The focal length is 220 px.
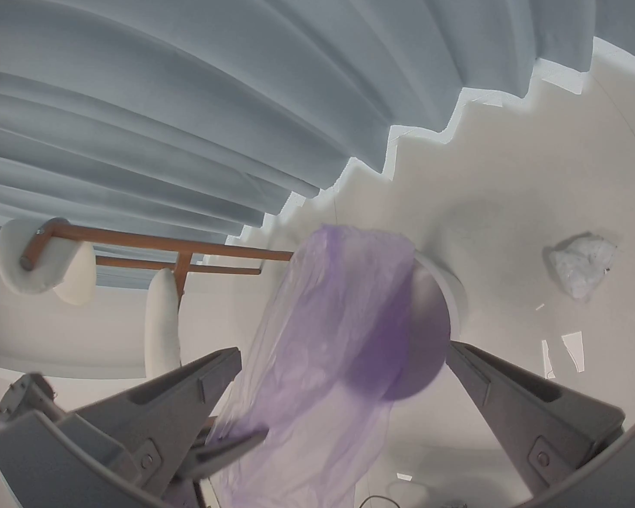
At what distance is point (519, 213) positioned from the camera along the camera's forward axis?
1.077ft

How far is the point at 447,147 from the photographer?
0.448 m

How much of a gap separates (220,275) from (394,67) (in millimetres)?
1280

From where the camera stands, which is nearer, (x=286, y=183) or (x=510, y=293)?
(x=510, y=293)

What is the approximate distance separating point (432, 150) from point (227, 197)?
2.037 ft

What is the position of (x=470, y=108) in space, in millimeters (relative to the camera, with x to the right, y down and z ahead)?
(366, -357, 404)

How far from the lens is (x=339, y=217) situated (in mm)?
677

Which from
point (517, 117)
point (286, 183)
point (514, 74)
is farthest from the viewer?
point (286, 183)

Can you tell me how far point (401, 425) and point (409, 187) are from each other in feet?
1.963

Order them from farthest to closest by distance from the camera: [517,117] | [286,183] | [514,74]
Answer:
[286,183] > [517,117] > [514,74]

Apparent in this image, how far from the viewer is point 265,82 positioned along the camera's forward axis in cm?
30.0

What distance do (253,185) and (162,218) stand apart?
43.1 centimetres

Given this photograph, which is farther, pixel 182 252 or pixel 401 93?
pixel 182 252

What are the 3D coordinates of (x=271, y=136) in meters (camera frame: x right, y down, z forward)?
(-0.114, -0.272, 0.485)

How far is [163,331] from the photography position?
376 mm

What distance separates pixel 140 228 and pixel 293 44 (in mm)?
990

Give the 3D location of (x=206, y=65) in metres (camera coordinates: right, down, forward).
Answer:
(-0.229, -0.360, 0.333)

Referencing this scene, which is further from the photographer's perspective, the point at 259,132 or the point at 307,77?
the point at 259,132

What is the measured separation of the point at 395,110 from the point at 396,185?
18.8cm

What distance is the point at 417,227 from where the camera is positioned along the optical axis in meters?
0.494

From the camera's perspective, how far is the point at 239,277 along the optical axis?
1.087 m

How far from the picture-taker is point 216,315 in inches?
50.31

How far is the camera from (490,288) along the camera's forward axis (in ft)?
1.187
